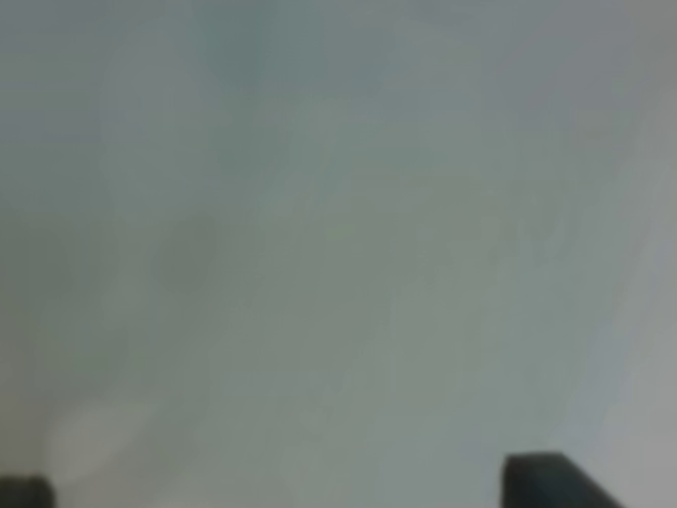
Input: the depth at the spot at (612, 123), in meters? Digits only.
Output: 0.209
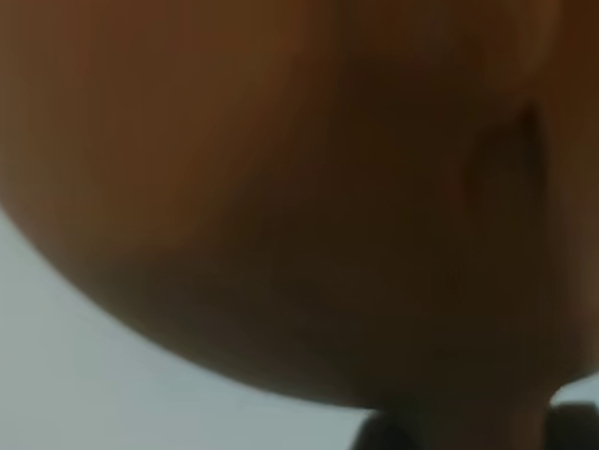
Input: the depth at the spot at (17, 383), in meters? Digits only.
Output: 0.268
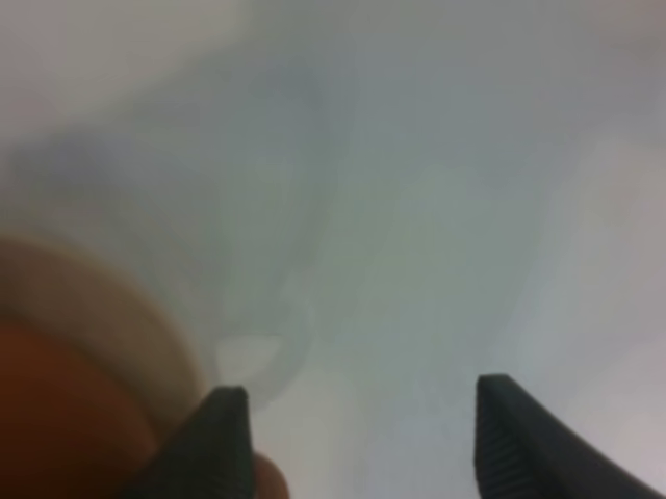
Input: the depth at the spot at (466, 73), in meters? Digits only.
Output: 0.193
